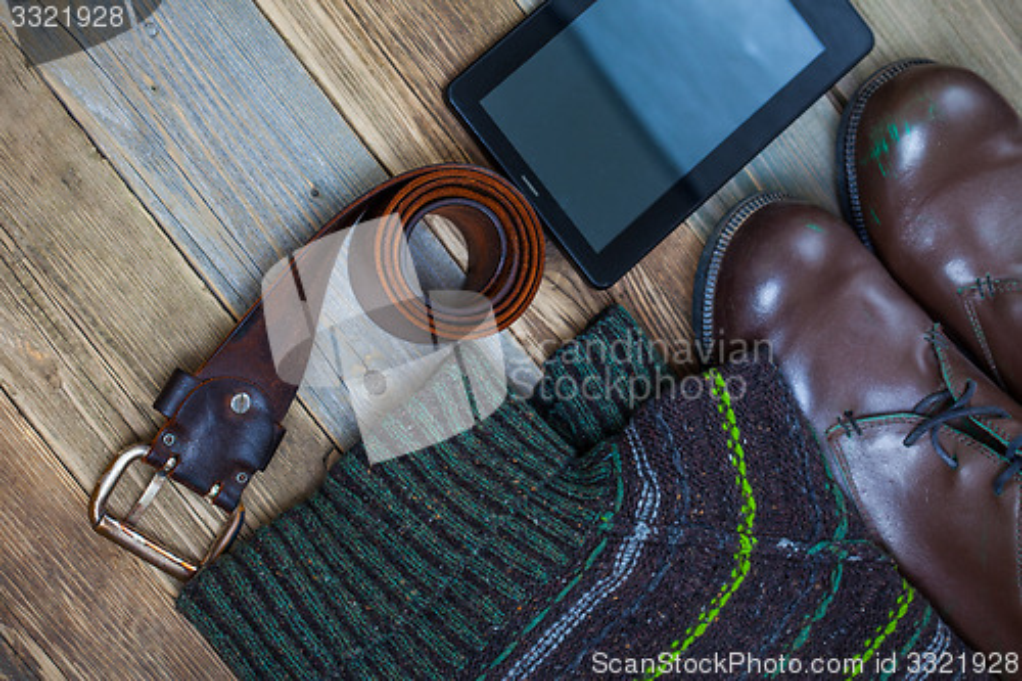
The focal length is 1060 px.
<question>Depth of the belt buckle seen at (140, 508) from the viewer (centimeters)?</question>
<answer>51</answer>
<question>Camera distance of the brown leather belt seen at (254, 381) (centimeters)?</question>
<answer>51</answer>
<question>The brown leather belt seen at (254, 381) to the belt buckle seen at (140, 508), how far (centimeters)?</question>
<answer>8</answer>
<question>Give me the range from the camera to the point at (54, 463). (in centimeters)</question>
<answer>51</answer>
